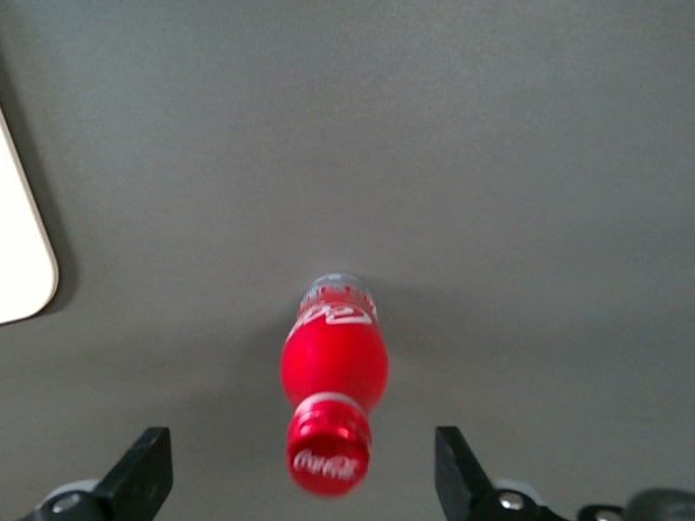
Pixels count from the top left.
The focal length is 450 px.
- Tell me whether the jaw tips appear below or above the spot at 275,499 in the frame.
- The jaw tips appear above the spot at 275,499 in the frame.
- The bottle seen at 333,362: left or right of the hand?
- Right, judging by the image.
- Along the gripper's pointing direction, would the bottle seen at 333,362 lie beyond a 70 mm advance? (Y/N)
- N
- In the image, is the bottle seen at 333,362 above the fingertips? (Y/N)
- Y.
